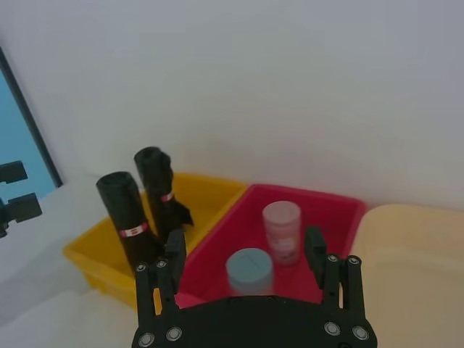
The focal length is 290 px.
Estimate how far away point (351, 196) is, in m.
0.426
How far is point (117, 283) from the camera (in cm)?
32.7
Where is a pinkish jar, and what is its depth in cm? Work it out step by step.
Location: (282, 230)
Endpoints: (281, 201), (281, 264)
Size in pixels = 264 - 201 = 63 px
Physical size: about 8.8 cm
Distance = focal length * physical size / size in pixels = 290 * 8.8 / 63 = 40.5 cm
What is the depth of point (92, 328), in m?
0.362
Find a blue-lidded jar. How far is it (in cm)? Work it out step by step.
Location: (248, 267)
Endpoints: (227, 271), (272, 271)
Size in pixels = 272 - 227 = 45 px
Physical size: about 4.7 cm
Distance = focal length * physical size / size in pixels = 290 * 4.7 / 45 = 30.3 cm
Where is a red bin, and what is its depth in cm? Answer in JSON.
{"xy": [341, 206], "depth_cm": 41.5}
